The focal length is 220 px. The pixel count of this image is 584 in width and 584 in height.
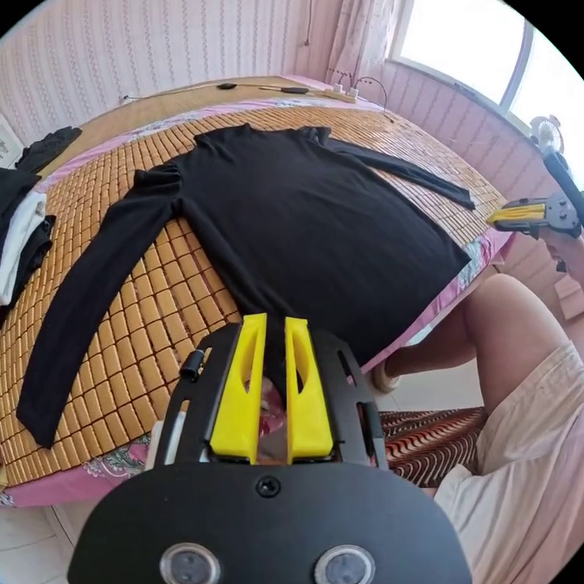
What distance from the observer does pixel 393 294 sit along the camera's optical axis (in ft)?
1.197

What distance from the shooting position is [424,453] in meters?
0.277

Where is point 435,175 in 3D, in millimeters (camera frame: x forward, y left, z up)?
(656, -537, 443)

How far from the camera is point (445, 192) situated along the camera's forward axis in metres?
0.606

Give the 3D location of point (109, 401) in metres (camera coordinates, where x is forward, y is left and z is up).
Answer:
(0.216, 0.261, -0.151)

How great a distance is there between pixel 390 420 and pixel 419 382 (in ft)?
1.775

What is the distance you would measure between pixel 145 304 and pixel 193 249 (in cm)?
12.8

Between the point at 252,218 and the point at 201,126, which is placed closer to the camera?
the point at 252,218

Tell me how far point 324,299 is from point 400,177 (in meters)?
0.535

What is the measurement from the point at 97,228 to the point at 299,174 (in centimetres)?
49.8

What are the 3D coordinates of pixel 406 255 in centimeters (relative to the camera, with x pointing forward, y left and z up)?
(41.1, -23.3, 7.8)

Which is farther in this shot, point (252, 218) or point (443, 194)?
point (443, 194)

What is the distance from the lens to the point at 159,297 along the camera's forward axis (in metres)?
0.309

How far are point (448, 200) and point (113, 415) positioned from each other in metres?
0.988

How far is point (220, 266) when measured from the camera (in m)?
0.348

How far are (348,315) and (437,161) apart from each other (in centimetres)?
97.2

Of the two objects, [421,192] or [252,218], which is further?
[421,192]

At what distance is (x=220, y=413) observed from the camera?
64 mm

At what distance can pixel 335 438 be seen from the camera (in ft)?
0.194

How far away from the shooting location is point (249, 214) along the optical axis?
40.5 cm

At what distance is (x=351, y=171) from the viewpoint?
53.1cm
